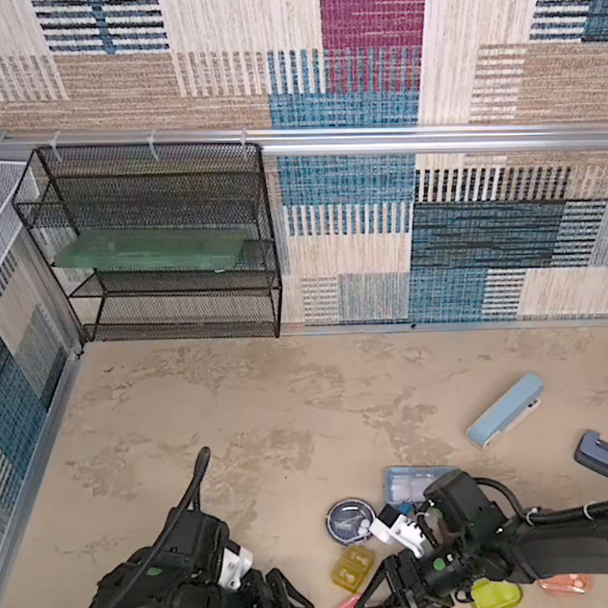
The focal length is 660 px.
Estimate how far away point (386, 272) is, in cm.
118.6
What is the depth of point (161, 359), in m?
1.191
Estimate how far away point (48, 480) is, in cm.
103.9
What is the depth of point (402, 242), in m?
1.136
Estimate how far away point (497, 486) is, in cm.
83.3
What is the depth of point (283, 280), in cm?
117.4
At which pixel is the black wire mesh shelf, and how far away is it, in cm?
(151, 247), 99.2 cm
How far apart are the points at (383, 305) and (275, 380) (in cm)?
25.1
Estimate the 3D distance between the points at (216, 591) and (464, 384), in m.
0.593
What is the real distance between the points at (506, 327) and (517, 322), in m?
0.036
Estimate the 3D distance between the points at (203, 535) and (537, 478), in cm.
54.7
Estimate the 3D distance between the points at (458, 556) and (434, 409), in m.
0.352
